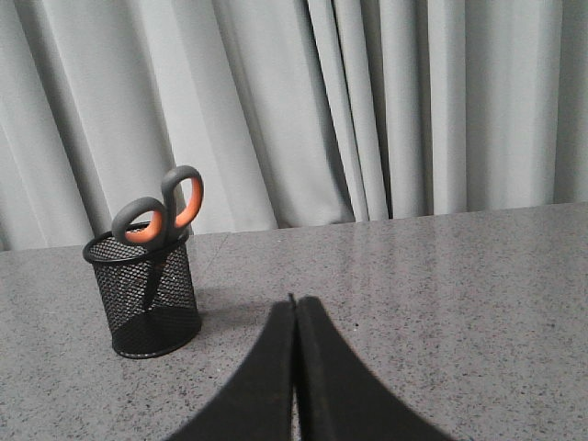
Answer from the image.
Query: quick check: the spot at pixel (32, 333) or the spot at pixel (72, 249) closer to cam? Answer in a sentence.
Result: The spot at pixel (32, 333) is in front.
Query: quick check: the spot at pixel (125, 139) or the spot at pixel (21, 356) closer to cam? Answer in a sentence.
Result: The spot at pixel (21, 356) is in front.
Query: quick check: the spot at pixel (309, 252) or the spot at pixel (378, 299) closer to cam? Answer in a sentence.
Result: The spot at pixel (378, 299) is in front.
Query: Distance between the spot at pixel (32, 333) and the spot at pixel (21, 356) please
(Unit: millimetres) Tell me briefly.
Result: Close to 42 mm.
Query: Could you tell me how far apart the spot at pixel (72, 249) and the spot at pixel (546, 123) really are? (Unit: millimetres) Answer in a sentence.
Result: The distance is about 689 mm.
